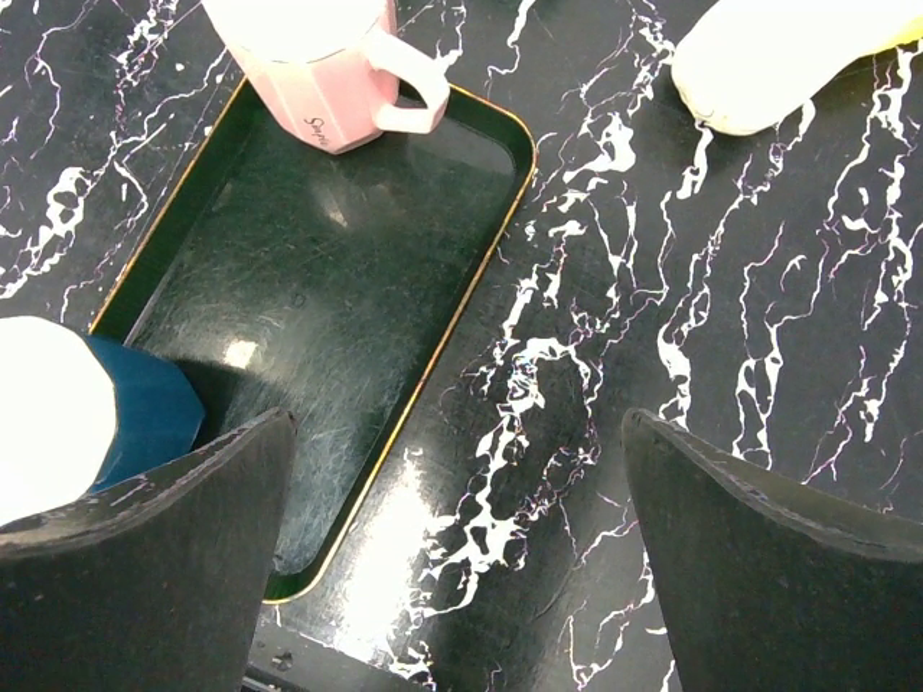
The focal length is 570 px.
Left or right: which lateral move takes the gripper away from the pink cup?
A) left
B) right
B
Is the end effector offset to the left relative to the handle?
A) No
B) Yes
A
